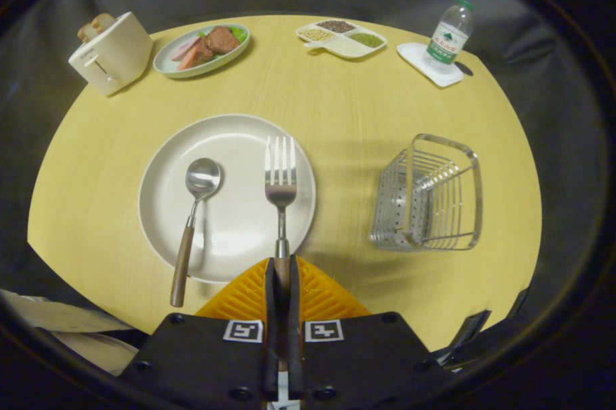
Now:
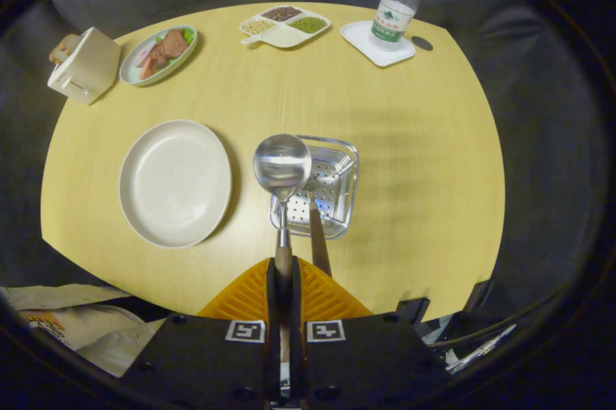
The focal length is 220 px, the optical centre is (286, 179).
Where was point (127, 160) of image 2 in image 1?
[157, 156]
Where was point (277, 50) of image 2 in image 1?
[339, 59]
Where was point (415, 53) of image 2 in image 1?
[463, 77]
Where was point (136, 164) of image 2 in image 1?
[169, 163]
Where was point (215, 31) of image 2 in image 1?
[266, 35]
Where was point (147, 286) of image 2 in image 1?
[162, 320]
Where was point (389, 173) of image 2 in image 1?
[459, 190]
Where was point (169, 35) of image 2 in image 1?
[216, 31]
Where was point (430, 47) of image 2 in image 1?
[470, 73]
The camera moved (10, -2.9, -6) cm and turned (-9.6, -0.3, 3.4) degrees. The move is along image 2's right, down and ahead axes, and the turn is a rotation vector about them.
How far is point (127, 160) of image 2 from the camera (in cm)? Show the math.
Match in image 1: (157, 156)
Lens distortion: too large to triangulate
Depth ~ 30.8 cm
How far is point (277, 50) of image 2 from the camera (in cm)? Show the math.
Match in image 1: (339, 59)
Lens distortion: too large to triangulate
Depth ~ 35.4 cm
